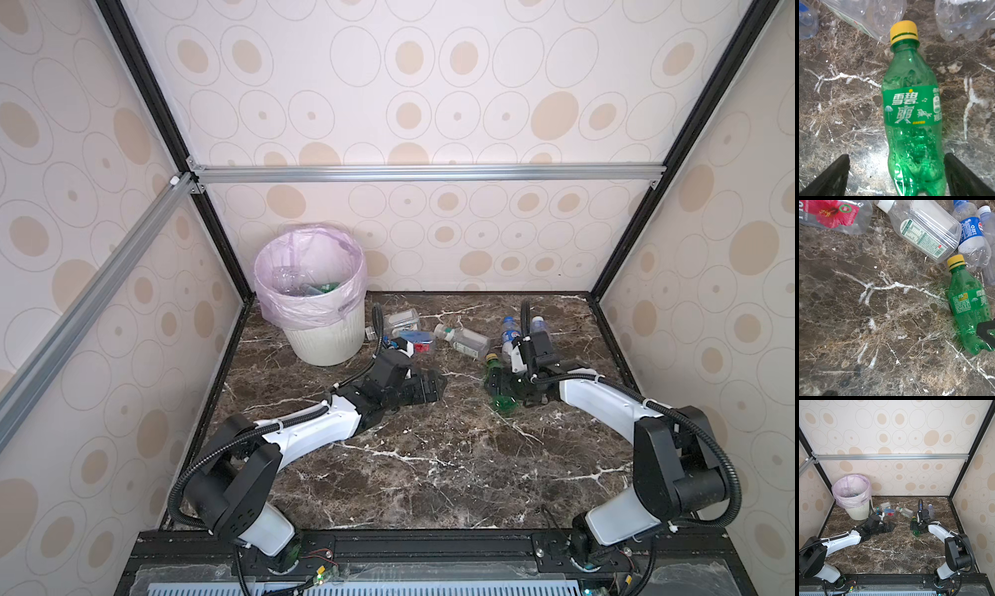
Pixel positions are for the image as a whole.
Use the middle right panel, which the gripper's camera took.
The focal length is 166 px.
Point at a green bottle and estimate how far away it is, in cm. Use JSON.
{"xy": [968, 304], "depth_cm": 27.8}
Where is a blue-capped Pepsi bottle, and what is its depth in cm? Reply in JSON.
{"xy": [970, 232], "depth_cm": 32.5}
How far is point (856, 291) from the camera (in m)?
0.21
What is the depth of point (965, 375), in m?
0.29
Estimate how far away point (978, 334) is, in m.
0.23
